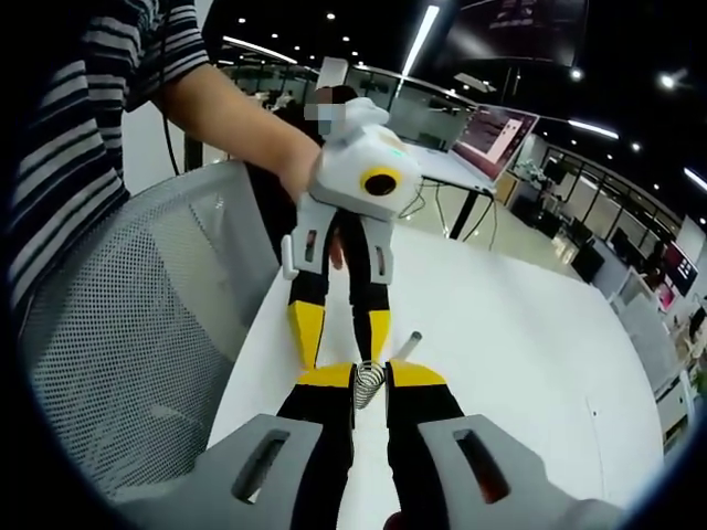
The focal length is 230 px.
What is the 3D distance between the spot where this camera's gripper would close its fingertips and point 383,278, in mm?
80

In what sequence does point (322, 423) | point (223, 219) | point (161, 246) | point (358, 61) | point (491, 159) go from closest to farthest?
point (322, 423)
point (161, 246)
point (223, 219)
point (491, 159)
point (358, 61)

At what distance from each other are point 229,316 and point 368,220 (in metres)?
0.20

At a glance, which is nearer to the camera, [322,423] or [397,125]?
[322,423]

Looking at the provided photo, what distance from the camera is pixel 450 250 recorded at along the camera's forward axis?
51.9cm

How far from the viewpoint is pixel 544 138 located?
3.56 metres

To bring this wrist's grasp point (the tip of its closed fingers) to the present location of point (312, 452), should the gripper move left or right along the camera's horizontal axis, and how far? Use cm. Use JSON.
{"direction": "left", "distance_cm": 1.7}

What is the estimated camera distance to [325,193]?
0.17 meters

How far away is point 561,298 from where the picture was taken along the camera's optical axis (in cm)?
48.6

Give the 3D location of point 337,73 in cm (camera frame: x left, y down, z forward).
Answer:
(54.5, -420.4, 396.6)

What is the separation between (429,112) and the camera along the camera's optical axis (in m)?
4.30

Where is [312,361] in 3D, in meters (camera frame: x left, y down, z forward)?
(0.033, 0.066, 0.143)

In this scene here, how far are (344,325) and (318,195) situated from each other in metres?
0.17

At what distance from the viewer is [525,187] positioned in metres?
3.80

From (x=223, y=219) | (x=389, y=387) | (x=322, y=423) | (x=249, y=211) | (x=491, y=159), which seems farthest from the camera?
(x=491, y=159)

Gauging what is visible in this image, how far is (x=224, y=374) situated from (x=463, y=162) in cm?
77.5

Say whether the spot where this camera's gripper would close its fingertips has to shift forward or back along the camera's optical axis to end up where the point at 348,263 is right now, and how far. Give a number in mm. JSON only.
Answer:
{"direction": "forward", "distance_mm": 77}

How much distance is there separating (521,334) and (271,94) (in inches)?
230.97

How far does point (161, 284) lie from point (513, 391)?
1.445 ft

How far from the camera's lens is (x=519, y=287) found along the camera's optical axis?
47.0 centimetres

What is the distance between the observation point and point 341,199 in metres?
0.17

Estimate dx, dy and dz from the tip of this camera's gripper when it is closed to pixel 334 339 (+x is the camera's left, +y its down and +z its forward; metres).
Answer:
(0.037, 0.030, 0.142)

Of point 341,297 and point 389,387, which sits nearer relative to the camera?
point 389,387

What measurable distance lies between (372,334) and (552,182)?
5.41 m

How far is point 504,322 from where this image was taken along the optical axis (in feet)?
1.17

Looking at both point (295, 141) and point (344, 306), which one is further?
point (344, 306)

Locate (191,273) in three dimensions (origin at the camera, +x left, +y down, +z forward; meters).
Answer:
(0.177, 0.012, 0.197)
